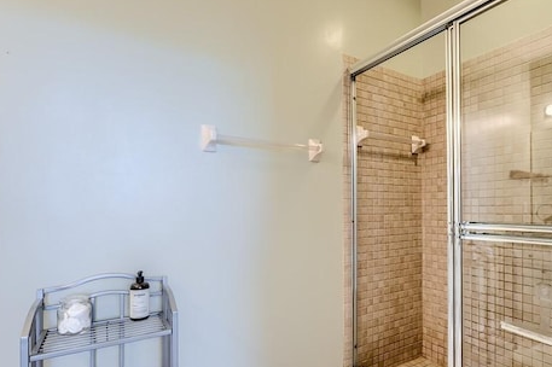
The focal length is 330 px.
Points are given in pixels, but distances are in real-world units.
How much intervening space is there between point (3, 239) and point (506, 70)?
7.38ft

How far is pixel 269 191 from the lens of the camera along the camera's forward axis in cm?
159

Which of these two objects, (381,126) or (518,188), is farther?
(381,126)

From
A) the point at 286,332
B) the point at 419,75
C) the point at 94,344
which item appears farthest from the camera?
the point at 419,75

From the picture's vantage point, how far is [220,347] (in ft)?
4.74

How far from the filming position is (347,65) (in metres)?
1.88

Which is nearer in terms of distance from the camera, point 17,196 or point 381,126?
point 17,196

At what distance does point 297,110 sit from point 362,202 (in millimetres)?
659

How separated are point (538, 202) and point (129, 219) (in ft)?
5.85

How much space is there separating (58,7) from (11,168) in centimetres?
59

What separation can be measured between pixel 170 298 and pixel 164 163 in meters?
0.54

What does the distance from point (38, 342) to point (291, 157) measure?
120 cm

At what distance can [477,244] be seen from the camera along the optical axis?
4.62ft

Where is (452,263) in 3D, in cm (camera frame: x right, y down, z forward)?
(79, 36, 136)

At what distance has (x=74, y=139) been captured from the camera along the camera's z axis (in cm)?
128

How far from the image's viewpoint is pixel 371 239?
1.91 m

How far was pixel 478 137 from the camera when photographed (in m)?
1.51

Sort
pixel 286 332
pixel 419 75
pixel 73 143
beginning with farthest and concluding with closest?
pixel 419 75, pixel 286 332, pixel 73 143

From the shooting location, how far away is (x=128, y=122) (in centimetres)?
136

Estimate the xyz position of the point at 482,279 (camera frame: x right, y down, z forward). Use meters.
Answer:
(1.00, 0.46, 1.46)

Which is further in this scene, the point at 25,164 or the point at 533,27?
the point at 533,27

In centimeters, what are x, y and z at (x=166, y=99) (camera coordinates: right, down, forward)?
(-44, -34, 142)

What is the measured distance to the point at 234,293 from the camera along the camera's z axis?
4.88 ft
